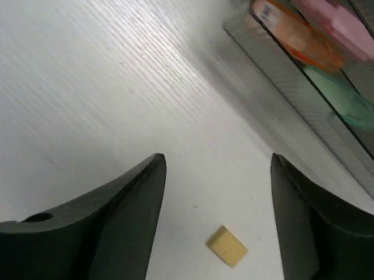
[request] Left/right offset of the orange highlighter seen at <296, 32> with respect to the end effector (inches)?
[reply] 2.0 inches right.
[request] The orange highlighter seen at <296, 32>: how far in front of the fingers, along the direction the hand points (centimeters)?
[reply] 10.9 centimeters.
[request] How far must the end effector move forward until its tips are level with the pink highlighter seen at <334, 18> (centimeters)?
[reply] 12.6 centimeters.
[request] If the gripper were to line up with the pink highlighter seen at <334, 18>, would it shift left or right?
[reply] Right.
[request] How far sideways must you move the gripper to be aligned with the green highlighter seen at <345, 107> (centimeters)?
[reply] 9.4 centimeters right.
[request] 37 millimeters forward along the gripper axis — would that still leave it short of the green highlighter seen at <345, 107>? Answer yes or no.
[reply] Yes.
